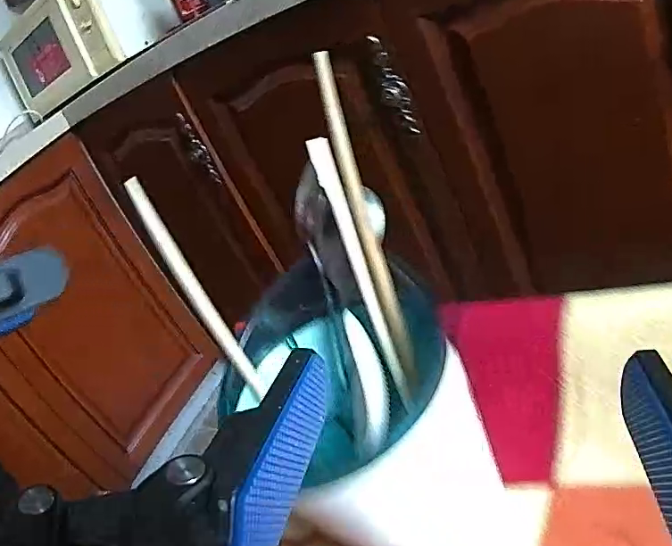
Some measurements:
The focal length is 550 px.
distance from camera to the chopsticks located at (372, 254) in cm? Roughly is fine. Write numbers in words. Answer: Twenty-seven centimetres.
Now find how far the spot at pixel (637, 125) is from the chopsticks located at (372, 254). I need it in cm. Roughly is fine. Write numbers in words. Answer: Forty-nine centimetres.
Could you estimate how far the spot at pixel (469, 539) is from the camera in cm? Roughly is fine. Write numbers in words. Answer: Twenty-six centimetres.
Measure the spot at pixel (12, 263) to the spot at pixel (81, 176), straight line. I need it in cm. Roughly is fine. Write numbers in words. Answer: One hundred nine centimetres.
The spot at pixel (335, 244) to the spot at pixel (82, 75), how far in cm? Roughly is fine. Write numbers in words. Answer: One hundred twenty-seven centimetres.
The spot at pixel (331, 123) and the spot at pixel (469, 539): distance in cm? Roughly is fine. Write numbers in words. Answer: Twenty-three centimetres.
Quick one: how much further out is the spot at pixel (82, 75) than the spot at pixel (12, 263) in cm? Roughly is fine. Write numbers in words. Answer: One hundred eight centimetres.
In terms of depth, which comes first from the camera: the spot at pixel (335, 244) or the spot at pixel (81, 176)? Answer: The spot at pixel (335, 244).
